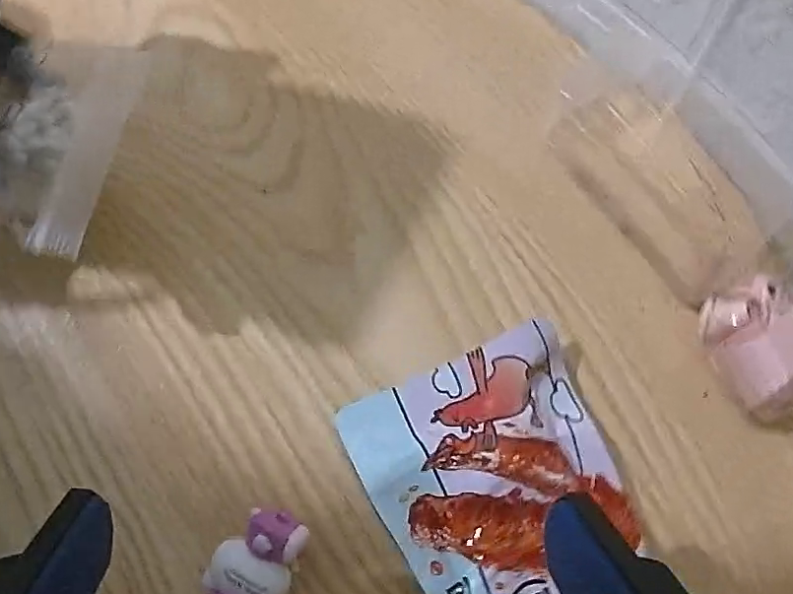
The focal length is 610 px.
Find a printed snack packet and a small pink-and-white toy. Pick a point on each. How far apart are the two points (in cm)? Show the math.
Printed snack packet: at (502, 539), depth ≈ 14.0 cm
Small pink-and-white toy: at (253, 573), depth ≈ 14.3 cm
Offset in the image plane ≈ 6.3 cm
Depth offset = 14.3 - 14.0 = 0.3 cm
Distance = √(offset in the image plane² + depth offset²) = √(6.3² + 0.3²) = 6.3 cm
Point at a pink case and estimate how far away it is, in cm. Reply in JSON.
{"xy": [763, 357], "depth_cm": 14.4}
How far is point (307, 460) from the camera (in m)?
0.157
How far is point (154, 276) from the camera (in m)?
0.182
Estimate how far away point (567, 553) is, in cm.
9.7
